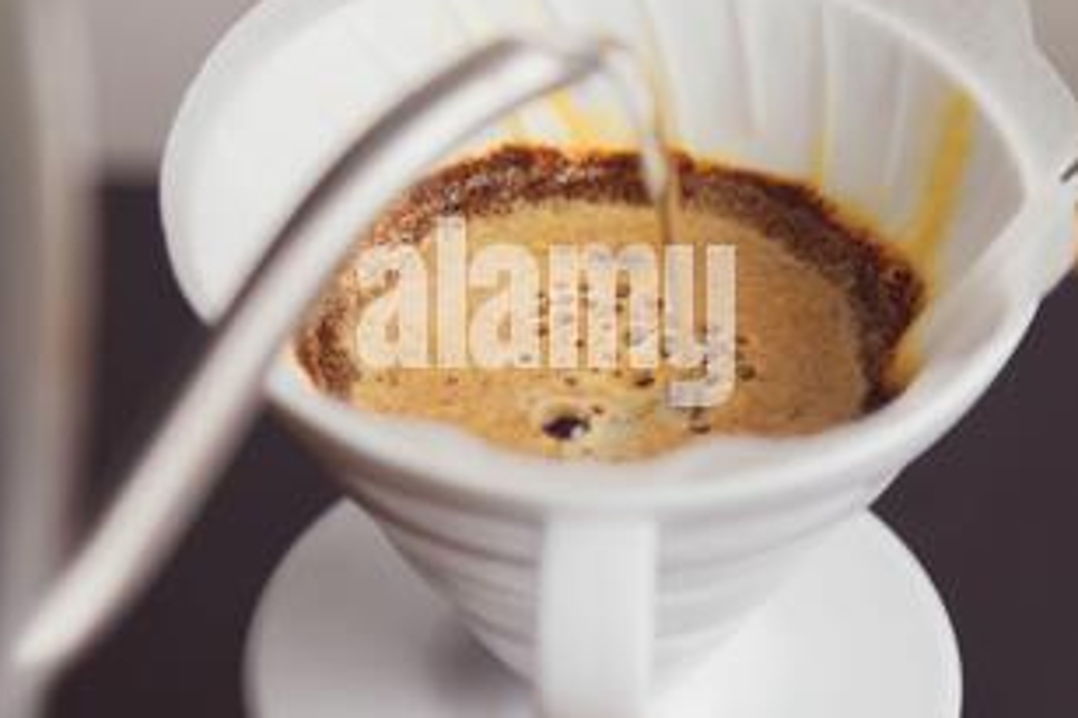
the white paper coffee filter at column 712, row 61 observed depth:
20.0 in.
